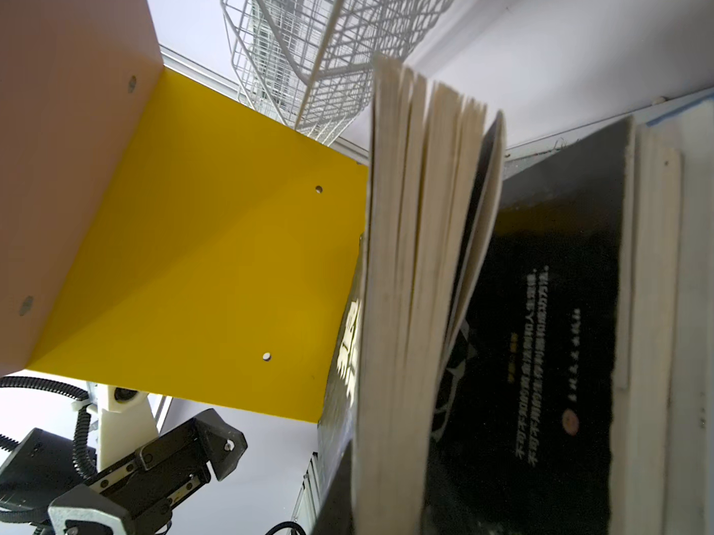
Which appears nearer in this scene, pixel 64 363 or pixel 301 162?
pixel 64 363

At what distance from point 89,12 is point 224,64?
583 millimetres

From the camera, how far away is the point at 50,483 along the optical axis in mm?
349

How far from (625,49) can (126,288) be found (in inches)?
17.71

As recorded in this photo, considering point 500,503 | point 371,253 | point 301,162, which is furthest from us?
point 301,162

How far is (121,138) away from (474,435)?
25.8 centimetres

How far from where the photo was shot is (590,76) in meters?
0.341

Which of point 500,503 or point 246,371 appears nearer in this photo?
point 500,503

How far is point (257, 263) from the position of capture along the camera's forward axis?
0.262 metres

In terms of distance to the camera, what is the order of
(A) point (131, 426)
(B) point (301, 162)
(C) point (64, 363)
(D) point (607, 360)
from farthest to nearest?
(A) point (131, 426)
(B) point (301, 162)
(C) point (64, 363)
(D) point (607, 360)

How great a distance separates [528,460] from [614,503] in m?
0.029

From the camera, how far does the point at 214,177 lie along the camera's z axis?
25.8 centimetres

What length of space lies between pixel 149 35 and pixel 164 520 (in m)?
0.366

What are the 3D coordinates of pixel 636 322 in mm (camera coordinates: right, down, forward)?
(76, 14, 86)

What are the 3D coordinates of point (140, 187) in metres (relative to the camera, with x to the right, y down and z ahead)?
(-0.144, -0.051, 0.242)

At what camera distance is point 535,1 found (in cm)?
29.4

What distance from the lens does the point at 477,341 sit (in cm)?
14.7

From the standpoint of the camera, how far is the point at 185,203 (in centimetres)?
25.0

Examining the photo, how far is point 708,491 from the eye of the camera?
0.257ft

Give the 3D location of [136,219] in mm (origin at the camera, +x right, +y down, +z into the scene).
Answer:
(-144, -30, 239)

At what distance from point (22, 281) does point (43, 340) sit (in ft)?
0.178

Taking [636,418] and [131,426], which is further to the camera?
[131,426]

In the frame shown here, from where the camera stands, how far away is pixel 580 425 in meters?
0.092
